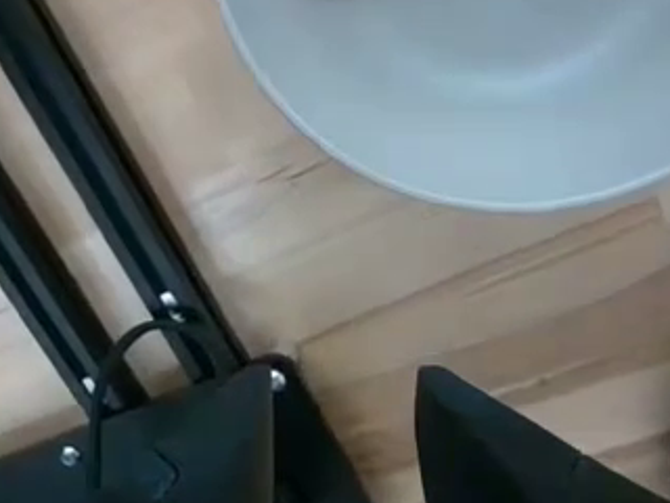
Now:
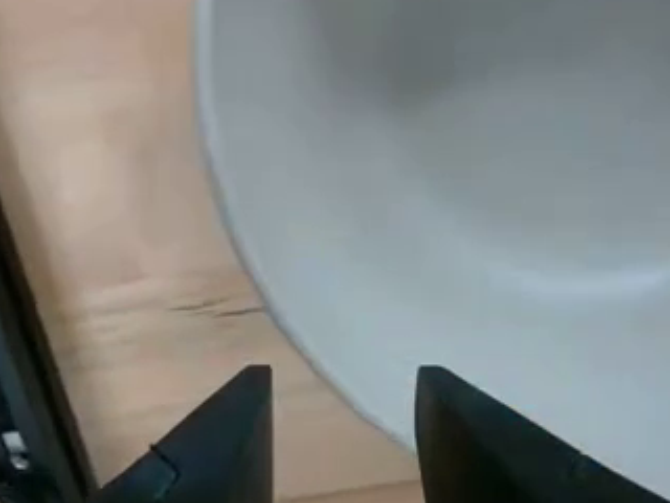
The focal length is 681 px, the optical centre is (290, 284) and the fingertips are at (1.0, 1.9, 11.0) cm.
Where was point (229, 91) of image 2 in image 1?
[246, 11]
